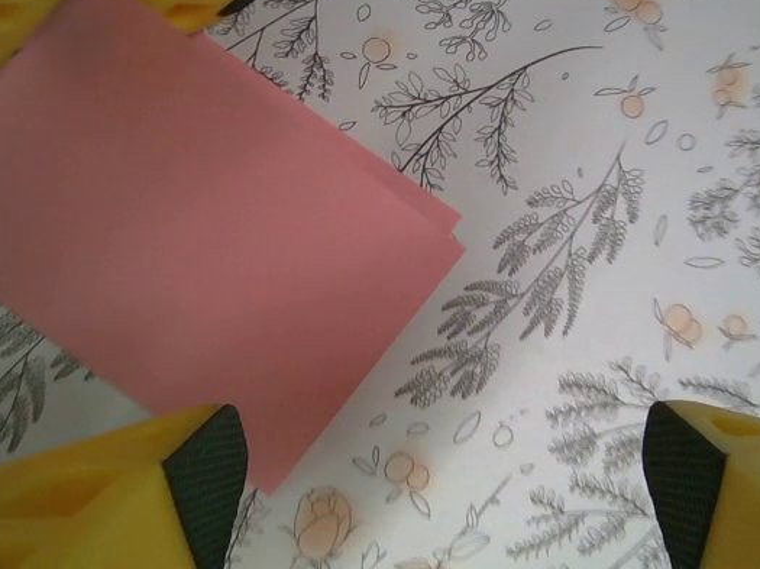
gripper to the pink paper near (178, 222): go left or go right? -> Left.
gripper to the sheet near (681, 34): go left or go right? -> Right.
What is the projected distance from the fingertips to the sheet near (681, 34) along the approach direction? Round it. -> About 14 cm.
How much reach is still needed along the approach axis to get level with the pink paper near (178, 222)? Round it. -> About 6 cm.
